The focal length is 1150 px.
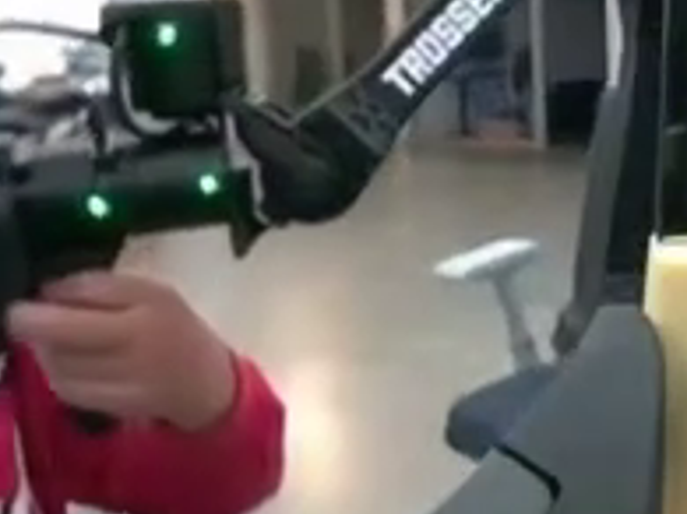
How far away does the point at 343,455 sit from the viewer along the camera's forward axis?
316.6 centimetres

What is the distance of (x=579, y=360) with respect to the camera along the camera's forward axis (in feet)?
0.30

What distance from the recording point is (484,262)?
7.220ft

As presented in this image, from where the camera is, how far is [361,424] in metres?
3.36

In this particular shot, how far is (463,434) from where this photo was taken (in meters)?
2.06

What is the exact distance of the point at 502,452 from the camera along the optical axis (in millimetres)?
75

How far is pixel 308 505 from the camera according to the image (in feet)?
9.60
